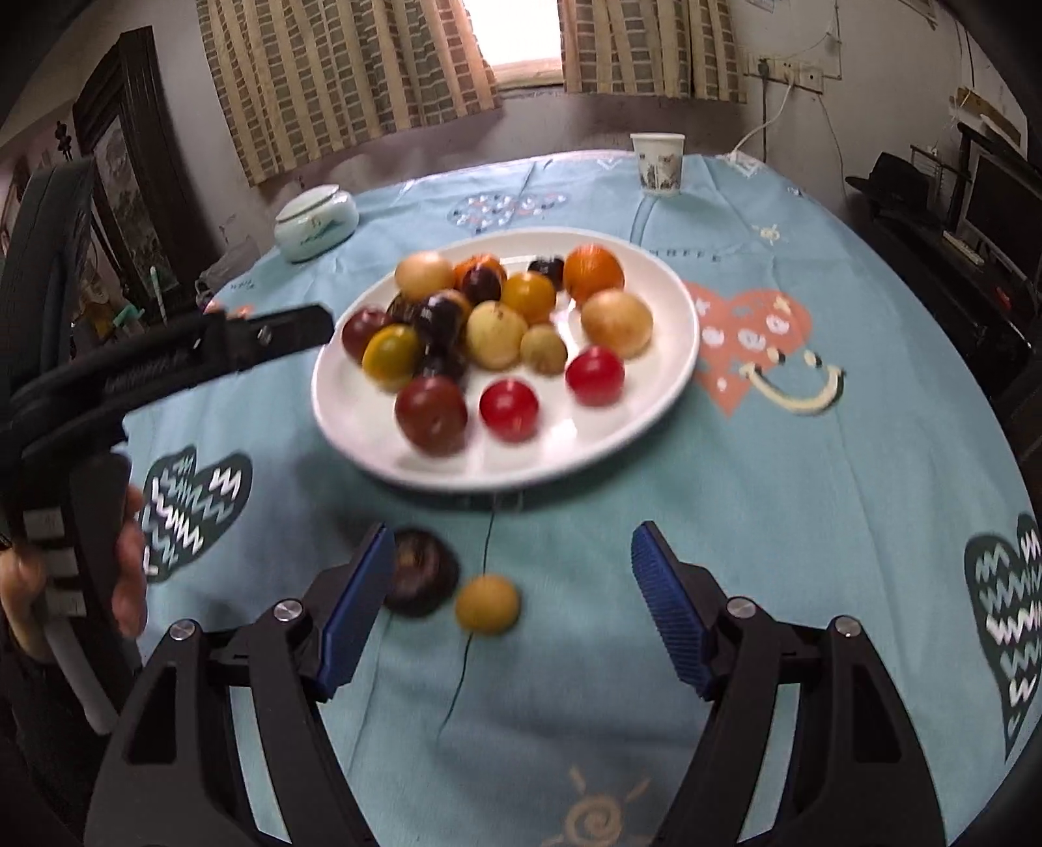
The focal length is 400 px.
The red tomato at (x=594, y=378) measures 3.2 centimetres across.
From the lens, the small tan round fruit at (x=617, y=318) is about 22.6 centimetres away.
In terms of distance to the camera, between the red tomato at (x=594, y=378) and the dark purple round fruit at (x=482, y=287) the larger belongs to the dark purple round fruit.
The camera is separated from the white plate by 24.7 centimetres.
